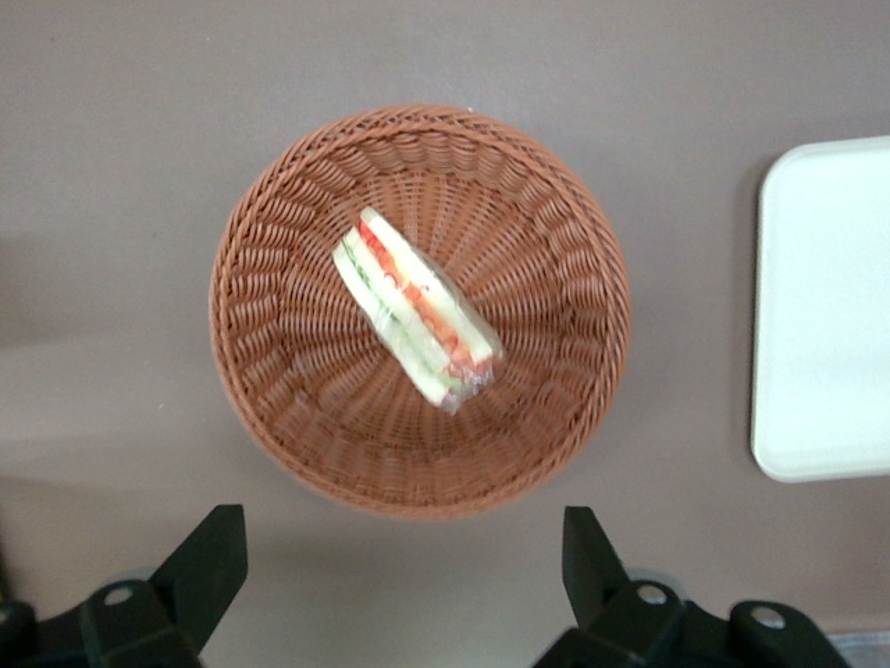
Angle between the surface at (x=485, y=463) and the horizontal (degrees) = 55°
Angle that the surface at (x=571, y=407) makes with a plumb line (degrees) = 29°
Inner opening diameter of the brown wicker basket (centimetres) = 27.3 cm
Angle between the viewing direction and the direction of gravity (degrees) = 12°
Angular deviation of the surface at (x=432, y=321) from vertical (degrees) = 47°
